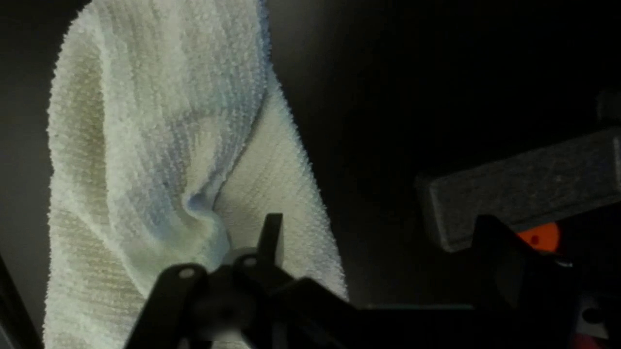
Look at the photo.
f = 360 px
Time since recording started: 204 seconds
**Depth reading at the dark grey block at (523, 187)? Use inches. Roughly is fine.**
9

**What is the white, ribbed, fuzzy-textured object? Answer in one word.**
Cloth

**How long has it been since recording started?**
It has been 204 seconds since recording started.

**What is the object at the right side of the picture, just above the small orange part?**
A dark grey block

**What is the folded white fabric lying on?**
A dark surface

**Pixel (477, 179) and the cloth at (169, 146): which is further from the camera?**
pixel (477, 179)

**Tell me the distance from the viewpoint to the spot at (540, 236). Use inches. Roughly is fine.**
10

